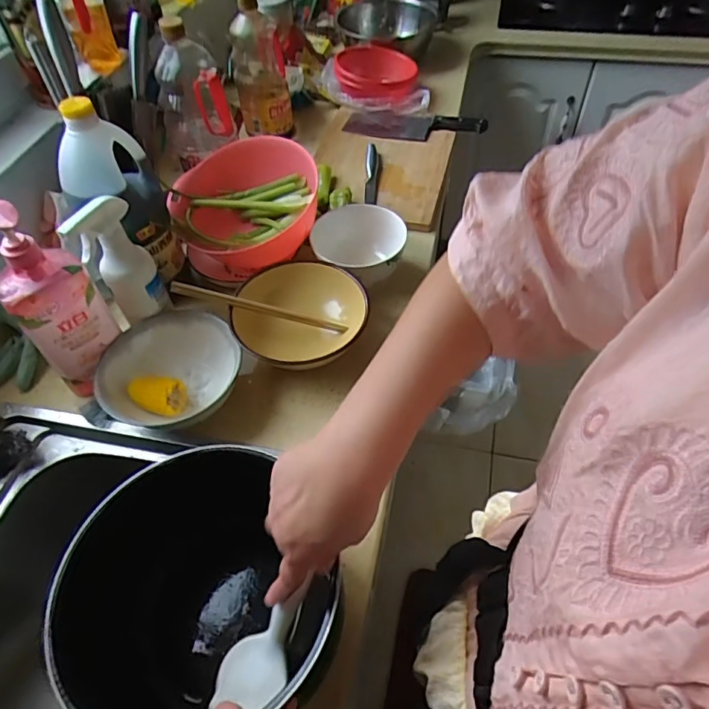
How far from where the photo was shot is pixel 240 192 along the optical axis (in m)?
0.77

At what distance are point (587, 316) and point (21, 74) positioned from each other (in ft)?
2.65

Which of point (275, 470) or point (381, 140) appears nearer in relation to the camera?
point (275, 470)

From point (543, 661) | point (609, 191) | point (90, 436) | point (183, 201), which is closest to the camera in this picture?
point (543, 661)

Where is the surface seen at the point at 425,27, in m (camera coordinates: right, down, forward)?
(0.133, -0.613, 0.984)

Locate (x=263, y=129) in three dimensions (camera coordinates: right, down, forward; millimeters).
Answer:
(-160, -393, 922)

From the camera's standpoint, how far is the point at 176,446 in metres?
0.64

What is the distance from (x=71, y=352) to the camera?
0.62m

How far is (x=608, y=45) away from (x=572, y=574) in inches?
47.07

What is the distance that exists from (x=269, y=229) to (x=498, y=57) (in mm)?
734

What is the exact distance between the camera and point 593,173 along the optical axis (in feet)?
0.91

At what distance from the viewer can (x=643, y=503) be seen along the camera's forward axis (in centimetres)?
20.5

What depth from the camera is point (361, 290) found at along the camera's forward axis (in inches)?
26.78

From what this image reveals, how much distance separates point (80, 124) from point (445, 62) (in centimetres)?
84.7

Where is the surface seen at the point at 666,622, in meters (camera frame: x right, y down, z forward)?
(0.101, 0.087, 0.170)

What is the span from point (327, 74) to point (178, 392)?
64.3 cm

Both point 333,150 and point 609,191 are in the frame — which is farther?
point 333,150

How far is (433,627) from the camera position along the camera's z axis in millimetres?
439

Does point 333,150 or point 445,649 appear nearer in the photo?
point 445,649

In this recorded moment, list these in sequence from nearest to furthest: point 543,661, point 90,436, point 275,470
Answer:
point 543,661 → point 275,470 → point 90,436

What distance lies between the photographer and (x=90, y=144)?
58.2 cm

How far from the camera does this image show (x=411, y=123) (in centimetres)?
91.3

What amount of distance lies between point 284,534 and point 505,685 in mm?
156
